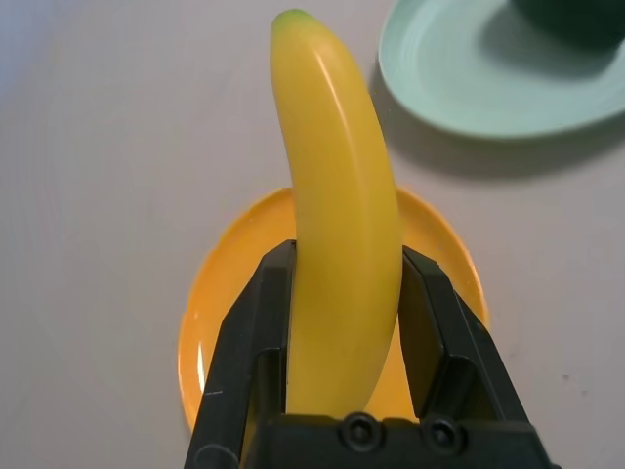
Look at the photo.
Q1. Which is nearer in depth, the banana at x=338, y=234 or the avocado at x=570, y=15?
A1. the banana

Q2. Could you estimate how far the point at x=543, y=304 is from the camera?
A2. 19.3 cm

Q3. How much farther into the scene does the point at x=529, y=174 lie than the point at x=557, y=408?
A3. 4.9 cm

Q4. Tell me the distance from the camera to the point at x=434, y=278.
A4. 10.3 cm

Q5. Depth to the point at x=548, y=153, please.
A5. 22.1 cm

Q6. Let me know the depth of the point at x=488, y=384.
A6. 7.5 cm

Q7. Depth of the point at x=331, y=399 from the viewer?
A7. 11.3 cm

